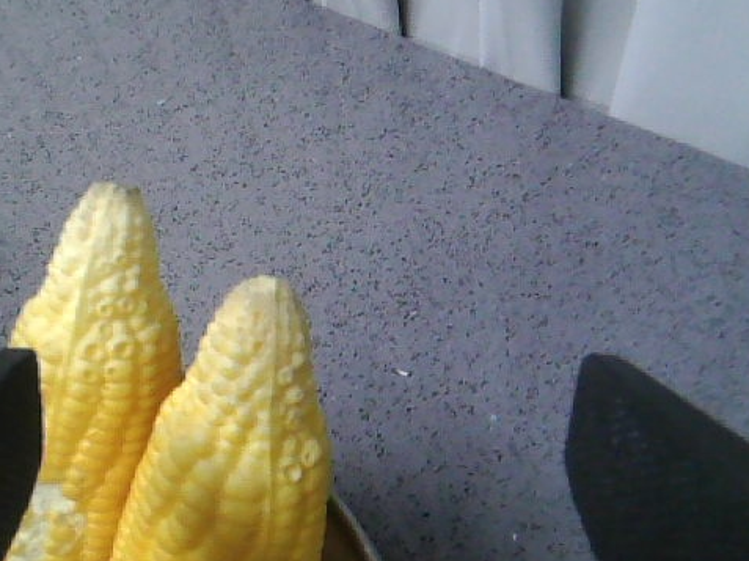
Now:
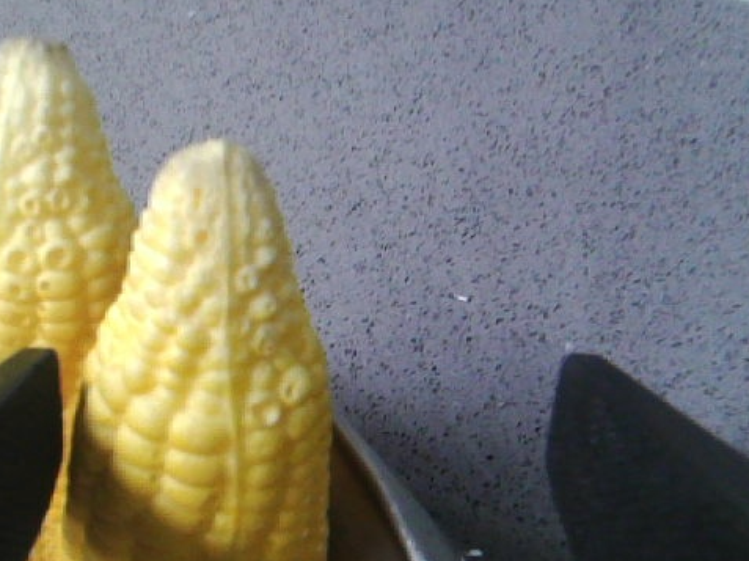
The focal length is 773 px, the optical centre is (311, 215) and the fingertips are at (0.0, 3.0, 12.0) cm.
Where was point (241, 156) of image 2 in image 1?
[285, 289]
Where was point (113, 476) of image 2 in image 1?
[178, 517]
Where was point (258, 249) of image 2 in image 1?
[293, 354]
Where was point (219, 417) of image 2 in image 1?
[260, 475]
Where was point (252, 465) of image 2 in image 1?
[280, 511]
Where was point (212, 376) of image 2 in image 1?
[257, 445]
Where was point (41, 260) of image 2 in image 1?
[109, 351]
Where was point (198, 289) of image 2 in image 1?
[253, 383]
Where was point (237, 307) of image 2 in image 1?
[278, 395]
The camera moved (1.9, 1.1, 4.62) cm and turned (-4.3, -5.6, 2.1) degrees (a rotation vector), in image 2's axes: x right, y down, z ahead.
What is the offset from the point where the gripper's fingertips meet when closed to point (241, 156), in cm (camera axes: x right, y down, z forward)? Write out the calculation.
Same point in image 1: (285, 289)
Lens distortion: small
Corrected for the turn = (285, 289) rotated by (4.3, 5.6, -2.1) degrees = (362, 230)
Parallax in x = 362 − 241 = 121 px
Pixels from centre = 362 − 311 = 51 px
Depth = (focal length × move right − pixels from centre × move ahead) / parallax = (773 × 1.9 − 51 × 4.62) / 121 = (1468.7 − 235.62) / 121 = 1233.08 / 121 = 10.2 cm
Right of the camera = (x − centre x) × depth / focal length = (241 − 311) × 10.2 / 773 = -0.9 cm
Down from the camera = (y − centre y) × depth / focal length = (156 − 215) × 10.2 / 773 = -0.8 cm
From the fingertips = (right, down, depth) − fingertips = (-0.9, -0.8, 10.2) − (0.0, 3.0, 12.0) = (-0.9, -3.8, -1.8) cm
Between the fingers? no
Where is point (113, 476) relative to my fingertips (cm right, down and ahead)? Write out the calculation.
Same point in image 1: (178, 517)
Lens distortion: small
Corrected for the turn = (178, 517) rotated by (4.3, 5.6, -2.1) degrees = (267, 452)
Parallax in x = 267 − 113 = 154 px
Pixels from centre = 267 − 311 = -44 px
Depth = (focal length × move right − pixels from centre × move ahead) / parallax = (773 × 1.9 − (-44) × 4.62) / 154 = (1468.7 − (-203.28)) / 154 = 1671.98 / 154 = 10.9 cm
Right of the camera = (x − centre x) × depth / focal length = (113 − 311) × 10.9 / 773 = -2.8 cm
Down from the camera = (y − centre y) × depth / focal length = (476 − 215) × 10.9 / 773 = 3.7 cm
From the fingertips = (right, down, depth) − fingertips = (-2.8, 3.7, 10.9) − (0.0, 3.0, 12.0) = (-2.8, 0.7, -1.1) cm
Between the fingers? maybe
